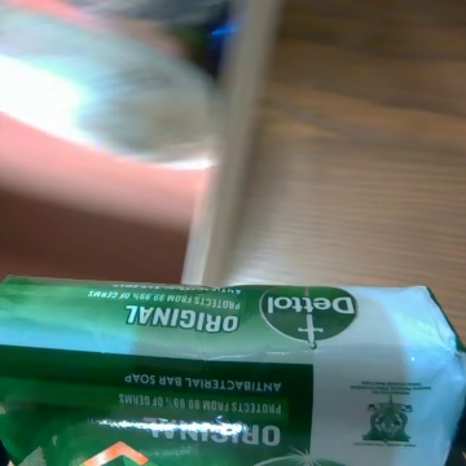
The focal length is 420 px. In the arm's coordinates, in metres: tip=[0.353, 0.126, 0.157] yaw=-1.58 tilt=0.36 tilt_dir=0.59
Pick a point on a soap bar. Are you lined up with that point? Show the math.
Soap bar: at (136, 374)
Spot straight below the gripper: (207, 385)
Error right in the picture ≈ -0.006 m
Error up in the picture ≈ 0.015 m
Picture right, in the arm's axes = (cos(yaw), sin(yaw)) = (cos(-1.58), sin(-1.58)) = (-0.009, -1.000)
Picture up, in the arm's axes = (-sin(yaw), cos(yaw)) = (1.000, -0.009)
Move = error right * picture right + error up * picture up = -0.006 * (-0.009, -1.000) + 0.015 * (1.000, -0.009) = (0.015, 0.006) m
Goal = tip + move = (0.353, 0.126) + (0.015, 0.006) = (0.368, 0.132) m
Length of the move = sqrt(0.015^2 + 0.006^2) = 0.016 m
Lined up (within 0.02 m)? 0.016 < 0.02, so yes
